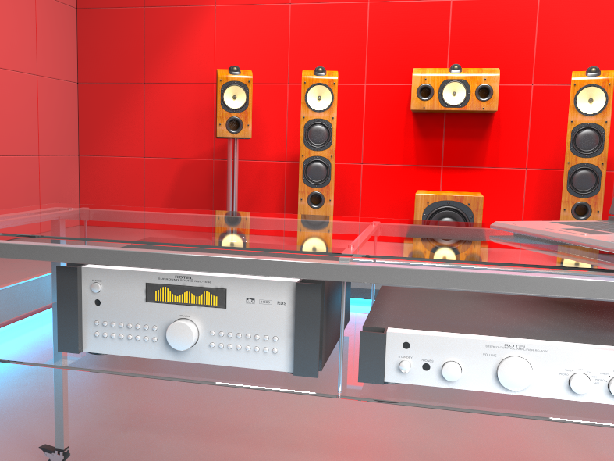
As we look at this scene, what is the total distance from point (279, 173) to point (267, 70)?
2.20 ft

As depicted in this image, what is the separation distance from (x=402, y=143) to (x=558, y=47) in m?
1.05

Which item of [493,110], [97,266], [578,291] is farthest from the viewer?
[493,110]

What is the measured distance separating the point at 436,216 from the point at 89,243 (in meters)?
2.02

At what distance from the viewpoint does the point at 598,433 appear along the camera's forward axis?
7.01 ft

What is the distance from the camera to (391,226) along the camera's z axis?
4.42 feet

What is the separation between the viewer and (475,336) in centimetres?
101

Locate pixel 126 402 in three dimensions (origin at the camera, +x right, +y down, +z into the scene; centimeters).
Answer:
(-59, 56, 223)

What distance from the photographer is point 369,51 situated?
14.4 ft

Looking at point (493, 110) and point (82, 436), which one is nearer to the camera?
point (82, 436)

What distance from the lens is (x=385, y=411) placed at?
7.36 feet

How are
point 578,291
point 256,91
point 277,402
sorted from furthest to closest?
1. point 256,91
2. point 277,402
3. point 578,291

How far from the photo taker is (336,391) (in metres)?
1.02

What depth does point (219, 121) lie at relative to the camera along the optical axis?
4.01m

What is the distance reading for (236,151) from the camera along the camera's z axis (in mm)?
4093

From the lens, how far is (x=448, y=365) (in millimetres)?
994

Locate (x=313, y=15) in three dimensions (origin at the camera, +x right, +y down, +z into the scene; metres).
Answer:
(0.04, -1.36, 4.42)

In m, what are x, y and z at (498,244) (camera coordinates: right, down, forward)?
(0.31, 0.02, 1.12)

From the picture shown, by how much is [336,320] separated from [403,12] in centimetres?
350

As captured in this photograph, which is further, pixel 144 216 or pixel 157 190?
pixel 157 190

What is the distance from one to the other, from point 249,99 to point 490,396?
3223 mm

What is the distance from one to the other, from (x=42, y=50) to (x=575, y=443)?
379cm

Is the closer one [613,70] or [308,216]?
[308,216]
